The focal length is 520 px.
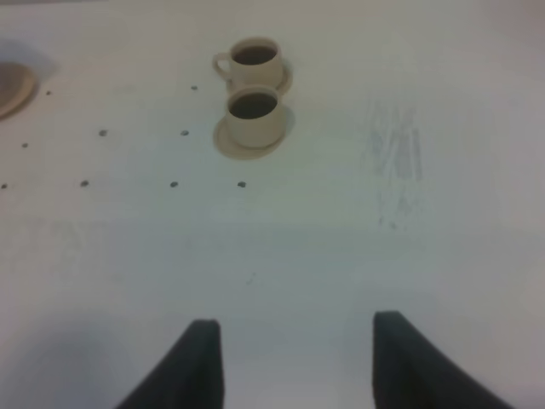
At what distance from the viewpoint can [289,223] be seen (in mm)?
432

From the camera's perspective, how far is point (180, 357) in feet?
0.318

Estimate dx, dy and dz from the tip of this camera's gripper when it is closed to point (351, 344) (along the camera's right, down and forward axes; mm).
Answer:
(50, 65, 235)

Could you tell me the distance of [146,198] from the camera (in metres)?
0.473

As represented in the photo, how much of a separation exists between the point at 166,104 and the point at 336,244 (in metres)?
0.265

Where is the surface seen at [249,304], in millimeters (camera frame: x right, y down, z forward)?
(-19, 74, 386)

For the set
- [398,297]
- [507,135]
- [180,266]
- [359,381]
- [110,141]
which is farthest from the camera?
[110,141]

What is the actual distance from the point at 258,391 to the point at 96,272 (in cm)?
17.1

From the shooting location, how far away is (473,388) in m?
0.084

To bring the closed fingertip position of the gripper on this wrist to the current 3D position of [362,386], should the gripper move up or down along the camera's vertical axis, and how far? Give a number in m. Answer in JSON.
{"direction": "down", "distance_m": 0.086}

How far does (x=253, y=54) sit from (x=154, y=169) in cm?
16.3

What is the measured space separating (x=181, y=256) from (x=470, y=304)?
22.2 cm

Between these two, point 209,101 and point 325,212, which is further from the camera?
point 209,101

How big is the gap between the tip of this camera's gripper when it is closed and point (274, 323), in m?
0.259

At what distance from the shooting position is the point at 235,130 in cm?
48.4

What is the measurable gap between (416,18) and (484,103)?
0.555 feet

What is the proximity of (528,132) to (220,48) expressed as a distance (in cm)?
35.3

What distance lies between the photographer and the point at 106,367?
36.7 centimetres

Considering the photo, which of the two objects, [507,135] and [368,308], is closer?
[368,308]

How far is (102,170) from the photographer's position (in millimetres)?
503

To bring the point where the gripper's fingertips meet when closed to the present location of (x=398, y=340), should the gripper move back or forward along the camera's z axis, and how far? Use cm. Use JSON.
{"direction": "back", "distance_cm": 2.0}

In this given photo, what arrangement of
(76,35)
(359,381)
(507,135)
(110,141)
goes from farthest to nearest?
(76,35) → (110,141) → (507,135) → (359,381)

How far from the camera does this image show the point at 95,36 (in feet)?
2.201

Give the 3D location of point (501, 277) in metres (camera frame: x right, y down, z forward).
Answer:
(0.164, 0.052, 0.377)

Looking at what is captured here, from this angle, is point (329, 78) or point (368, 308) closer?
point (368, 308)

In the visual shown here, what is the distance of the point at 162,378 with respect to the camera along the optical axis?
0.090 metres

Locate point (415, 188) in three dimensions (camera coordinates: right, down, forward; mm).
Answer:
(119, -14, 441)
